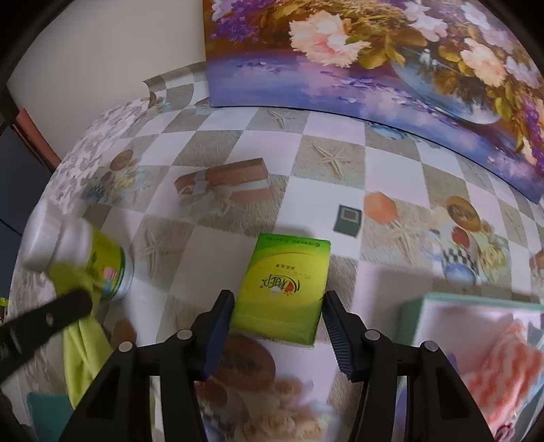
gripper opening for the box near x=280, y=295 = 4.5 centimeters
